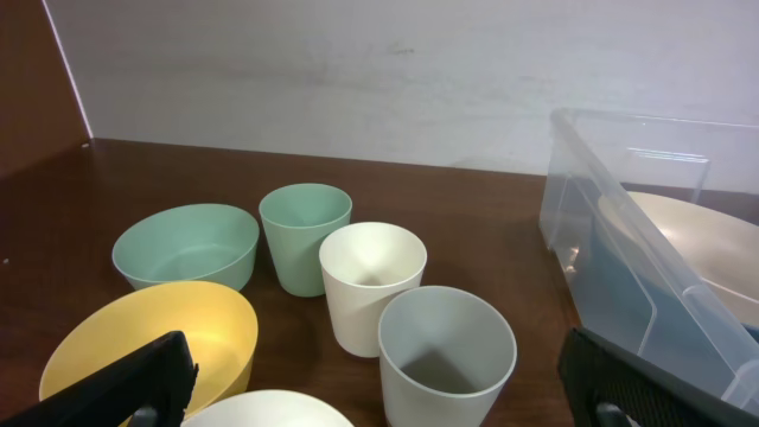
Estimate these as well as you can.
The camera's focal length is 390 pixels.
Q1. Is the statement 'the green cup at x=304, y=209 is to the right of the gripper, as the camera sees it' false or true?
a: false
b: true
A1. a

Q2. Which half of a non-mirrored copy of this photo contains the part of the container at x=646, y=304, right or left?
a: left
b: right
A2. b

